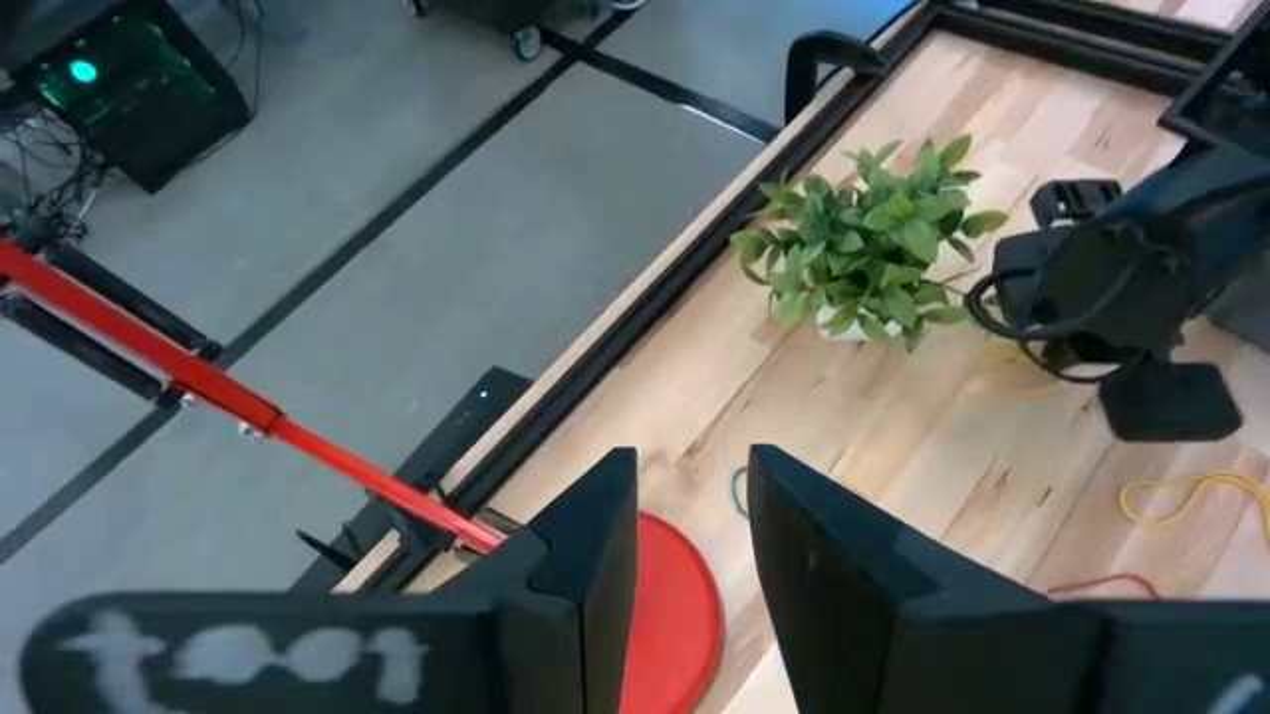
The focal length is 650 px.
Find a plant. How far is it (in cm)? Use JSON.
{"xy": [840, 248], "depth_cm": 40.4}
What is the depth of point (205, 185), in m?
2.231
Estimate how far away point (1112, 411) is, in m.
0.365
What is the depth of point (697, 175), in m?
1.815
